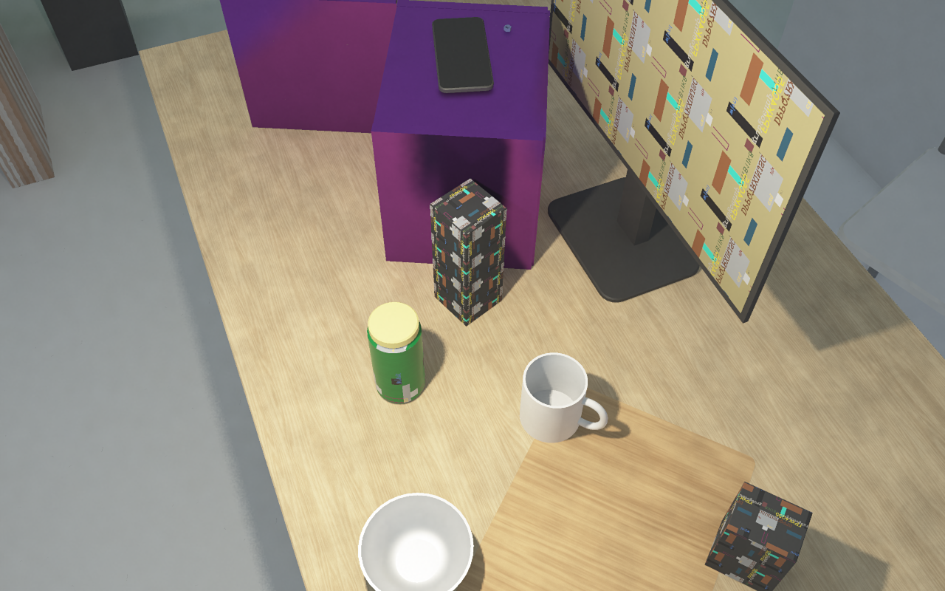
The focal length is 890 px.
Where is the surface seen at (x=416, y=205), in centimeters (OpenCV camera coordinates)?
(-7.9, -12.8, 126.1)

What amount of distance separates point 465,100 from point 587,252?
32.2 cm

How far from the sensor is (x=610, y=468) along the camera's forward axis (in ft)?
3.809

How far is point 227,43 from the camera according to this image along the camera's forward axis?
5.522ft

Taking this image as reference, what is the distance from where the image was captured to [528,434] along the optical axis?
1191mm

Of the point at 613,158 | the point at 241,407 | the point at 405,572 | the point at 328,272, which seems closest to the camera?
the point at 405,572

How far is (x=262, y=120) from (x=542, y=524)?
0.846m

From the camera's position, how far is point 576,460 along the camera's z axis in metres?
1.168

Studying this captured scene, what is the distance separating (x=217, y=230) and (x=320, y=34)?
34.7cm

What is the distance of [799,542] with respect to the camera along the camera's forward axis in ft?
3.223

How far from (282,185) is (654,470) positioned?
2.461 feet

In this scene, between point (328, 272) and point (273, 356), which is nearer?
point (273, 356)

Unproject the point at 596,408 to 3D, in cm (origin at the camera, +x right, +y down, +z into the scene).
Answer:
(15.7, 14.4, 112.6)

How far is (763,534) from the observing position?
988mm

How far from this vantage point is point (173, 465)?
6.749ft

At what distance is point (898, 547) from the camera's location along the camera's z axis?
1.100 m

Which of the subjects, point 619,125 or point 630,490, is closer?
point 630,490
